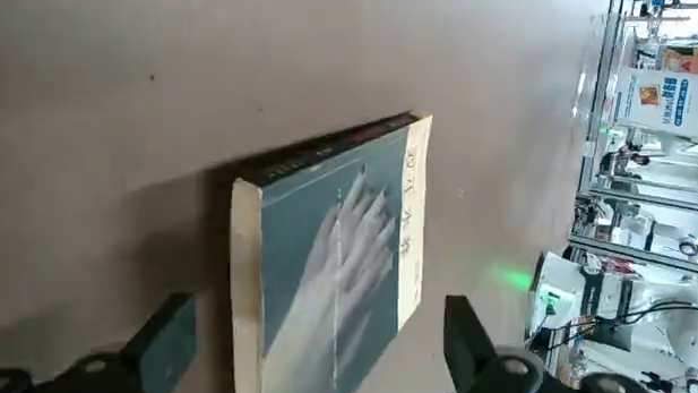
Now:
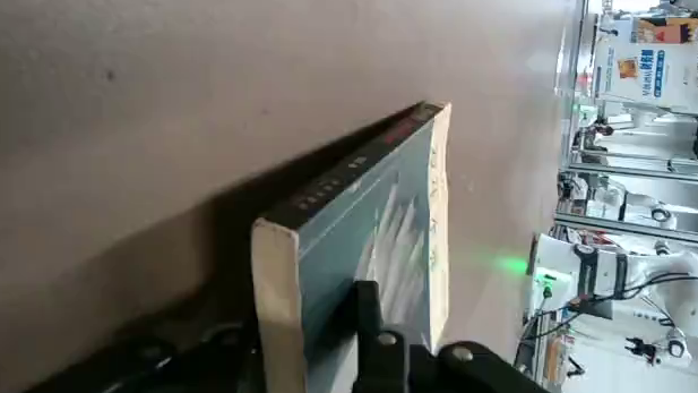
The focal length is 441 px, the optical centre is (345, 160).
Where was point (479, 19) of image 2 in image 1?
[477, 42]
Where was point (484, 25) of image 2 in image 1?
[484, 47]
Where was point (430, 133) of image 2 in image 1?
[405, 137]
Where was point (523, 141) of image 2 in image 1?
[529, 158]
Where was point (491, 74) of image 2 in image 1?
[490, 92]
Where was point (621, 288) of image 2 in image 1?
[624, 311]
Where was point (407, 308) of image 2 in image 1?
[373, 279]
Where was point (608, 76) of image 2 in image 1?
[628, 102]
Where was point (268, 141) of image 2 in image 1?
[260, 132]
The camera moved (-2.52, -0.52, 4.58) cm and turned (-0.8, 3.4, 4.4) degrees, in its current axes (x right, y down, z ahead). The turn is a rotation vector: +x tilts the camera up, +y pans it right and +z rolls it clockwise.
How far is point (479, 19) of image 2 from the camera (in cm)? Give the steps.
Match in image 1: (477, 42)
Lens distortion: small
Without the rotation = (477, 42) rotated by (0.8, -3.4, -4.4) degrees = (440, 29)
Disparity in x = 440 − 479 = -39 px
Pixels from centre = 440 − 345 = 95 px
Depth = (focal length × move right − pixels from centre × move ahead) / disparity = (441 × (-2.52) − 95 × 4.58) / (-39) = (-1111.32 − 435.1) / (-39) = -1546.42 / (-39) = 39.7 cm
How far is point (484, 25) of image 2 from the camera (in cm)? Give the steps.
Match in image 1: (484, 47)
Lens distortion: small
Without the rotation = (484, 47) rotated by (0.8, -3.4, -4.4) degrees = (447, 33)
Disparity in x = 447 − 484 = -37 px
Pixels from centre = 447 − 345 = 102 px
Depth = (focal length × move right − pixels from centre × move ahead) / disparity = (441 × (-2.52) − 102 × 4.58) / (-37) = (-1111.32 − 467.16) / (-37) = -1578.48 / (-37) = 42.7 cm
